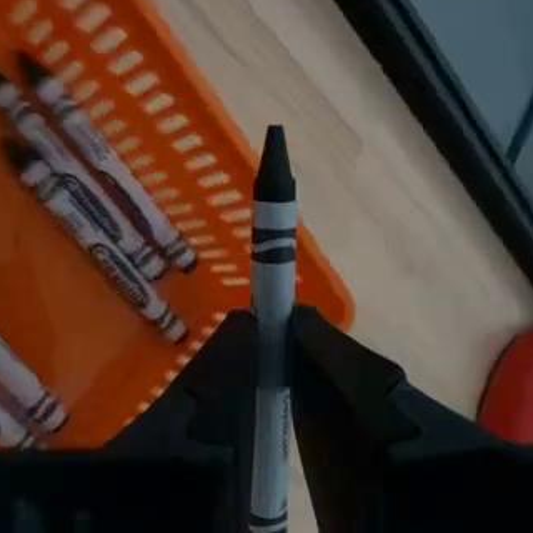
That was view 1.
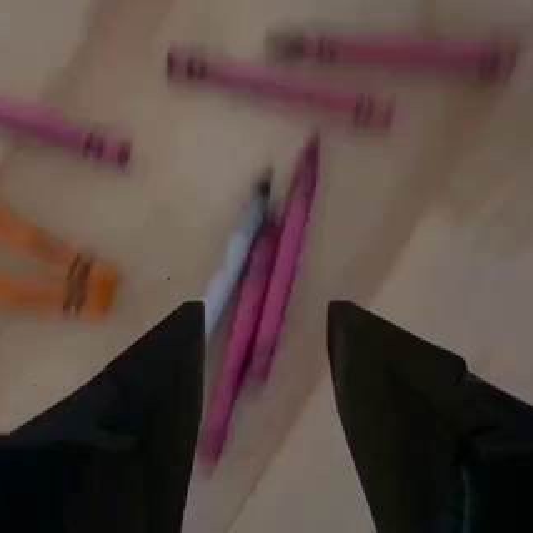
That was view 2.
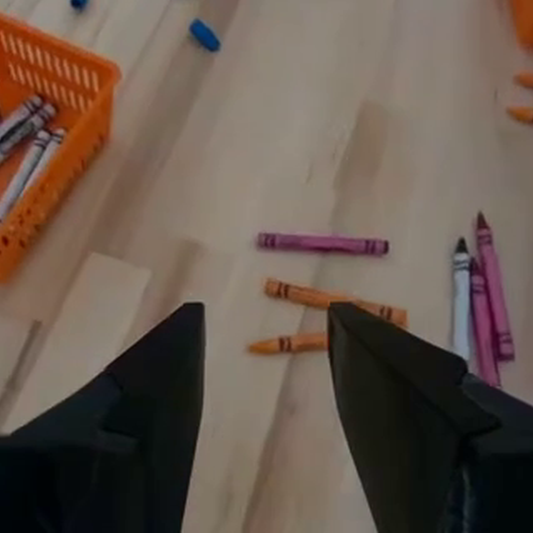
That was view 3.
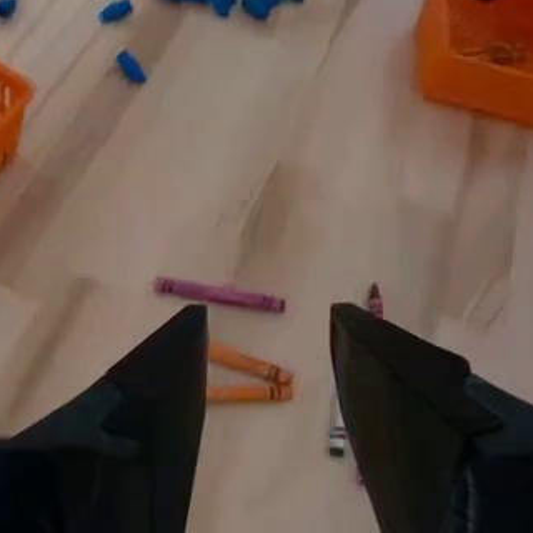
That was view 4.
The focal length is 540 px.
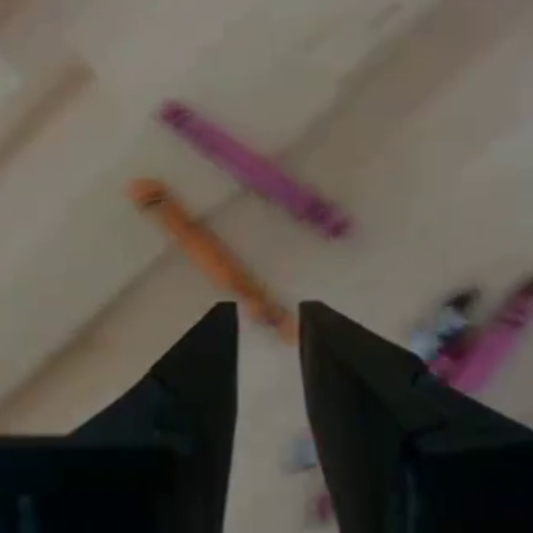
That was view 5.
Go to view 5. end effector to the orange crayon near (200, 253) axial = 90 mm.
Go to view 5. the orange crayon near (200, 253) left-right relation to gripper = Left.
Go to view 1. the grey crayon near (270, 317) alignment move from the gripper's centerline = 2 mm to the left / 9 mm up.
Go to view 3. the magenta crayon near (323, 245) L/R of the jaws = Right.
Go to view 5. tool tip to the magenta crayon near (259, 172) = 93 mm.
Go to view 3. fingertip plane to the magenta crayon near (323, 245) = 210 mm.
